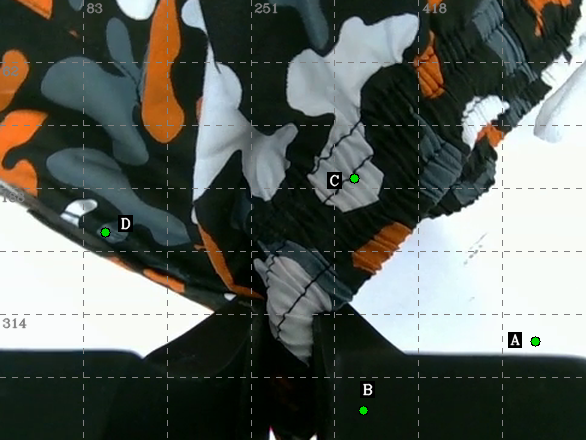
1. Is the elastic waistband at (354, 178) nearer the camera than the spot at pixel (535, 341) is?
Yep
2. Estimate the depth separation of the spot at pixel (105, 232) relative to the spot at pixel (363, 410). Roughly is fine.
16 cm
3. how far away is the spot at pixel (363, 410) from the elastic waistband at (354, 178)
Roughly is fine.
8 cm
